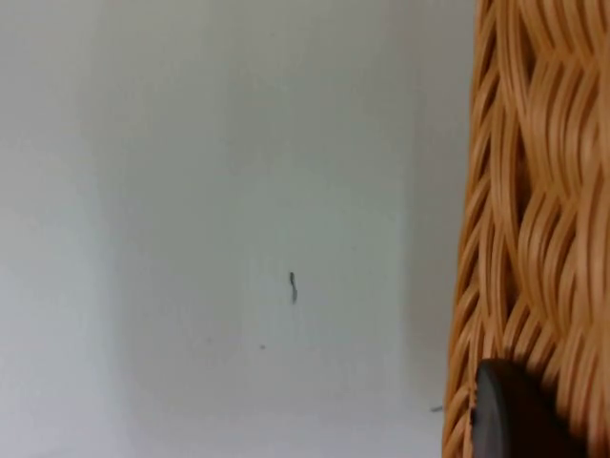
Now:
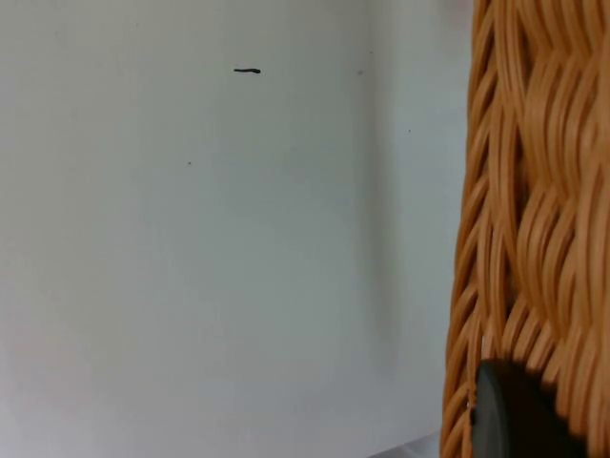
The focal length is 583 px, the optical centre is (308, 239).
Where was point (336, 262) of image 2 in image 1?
out of view
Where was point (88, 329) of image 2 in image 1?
out of view
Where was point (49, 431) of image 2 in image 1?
out of view
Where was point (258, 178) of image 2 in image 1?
out of view
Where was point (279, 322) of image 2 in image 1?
out of view
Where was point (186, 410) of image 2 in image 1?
out of view
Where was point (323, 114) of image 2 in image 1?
hidden
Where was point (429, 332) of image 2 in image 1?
out of view
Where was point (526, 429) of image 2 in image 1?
on the gripper
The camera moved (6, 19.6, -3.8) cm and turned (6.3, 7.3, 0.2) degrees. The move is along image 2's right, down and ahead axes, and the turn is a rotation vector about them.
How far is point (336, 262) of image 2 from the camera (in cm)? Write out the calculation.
Same point in image 1: out of view, so can't triangulate
Depth by eye ≈ 34.6 cm
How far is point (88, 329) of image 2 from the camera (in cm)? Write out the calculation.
Same point in image 1: out of view, so can't triangulate
Depth by eye ≈ 29.0 cm
